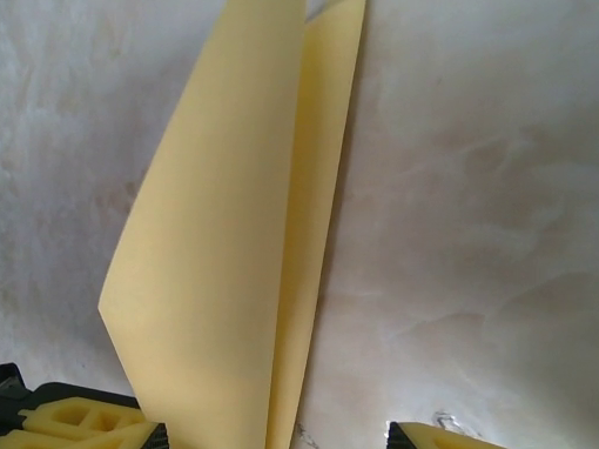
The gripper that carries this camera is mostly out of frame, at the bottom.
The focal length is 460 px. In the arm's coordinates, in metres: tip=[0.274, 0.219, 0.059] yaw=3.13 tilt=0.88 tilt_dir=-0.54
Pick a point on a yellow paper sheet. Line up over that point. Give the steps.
Yellow paper sheet: pixel (335, 31)
Where the gripper would land: (405, 392)
Offset right in the picture ≈ -0.020 m
Offset up in the picture ≈ 0.101 m
Picture right, in the arm's axes = (cos(yaw), sin(yaw)) = (cos(3.13), sin(3.13)) = (-1.000, 0.012)
Picture up, in the arm's axes = (-sin(yaw), cos(yaw)) = (-0.012, -1.000)
Move = offset right · picture right + offset up · picture up = -0.020 · (-1.000, 0.012) + 0.101 · (-0.012, -1.000) = (0.019, -0.101) m
Target = tip + move = (0.274, 0.219) + (0.019, -0.101) = (0.293, 0.118) m
Distance to move = √(0.019² + (-0.101)²) = 0.103 m
Already lined up (within 0.02 m)? 0.103 ≥ 0.02, so no
